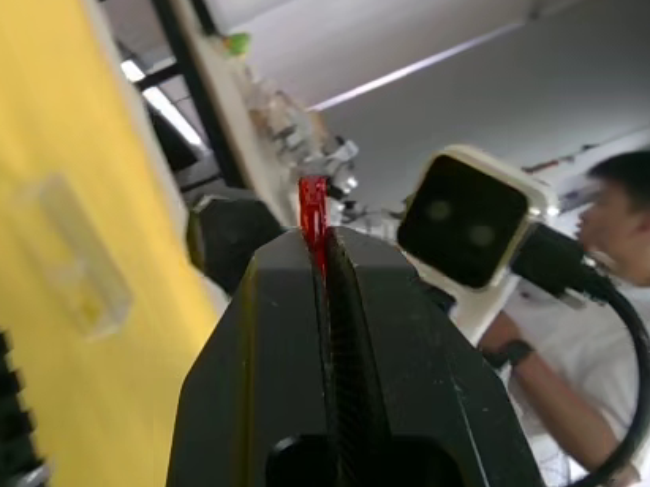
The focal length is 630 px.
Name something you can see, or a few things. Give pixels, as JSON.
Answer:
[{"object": "clear cover", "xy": [60, 249]}]

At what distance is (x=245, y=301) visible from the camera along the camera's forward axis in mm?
74

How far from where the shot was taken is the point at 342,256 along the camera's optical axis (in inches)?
3.33

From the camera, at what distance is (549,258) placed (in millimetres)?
223

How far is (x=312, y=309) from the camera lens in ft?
0.236

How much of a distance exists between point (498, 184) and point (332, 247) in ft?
0.483

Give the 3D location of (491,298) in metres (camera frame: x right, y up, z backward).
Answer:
(0.060, -0.020, -0.239)

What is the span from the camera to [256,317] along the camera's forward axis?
0.229 ft

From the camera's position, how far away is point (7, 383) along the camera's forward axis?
0.665 ft

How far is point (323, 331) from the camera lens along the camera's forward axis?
0.232 ft

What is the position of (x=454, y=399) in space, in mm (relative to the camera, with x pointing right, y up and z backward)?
(13, -15, -64)

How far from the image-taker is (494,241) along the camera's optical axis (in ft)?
0.746
